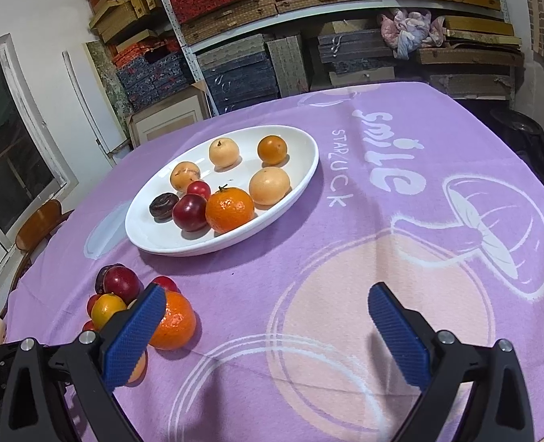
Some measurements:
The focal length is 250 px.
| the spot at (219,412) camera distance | 12 cm |
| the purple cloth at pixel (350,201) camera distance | 24 cm |
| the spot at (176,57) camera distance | 118 cm |
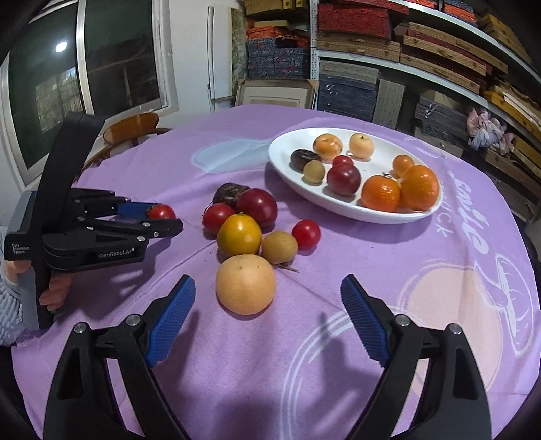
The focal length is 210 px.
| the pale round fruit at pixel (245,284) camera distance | 13 cm |
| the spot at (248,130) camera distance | 46 cm |
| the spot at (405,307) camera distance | 14 cm |
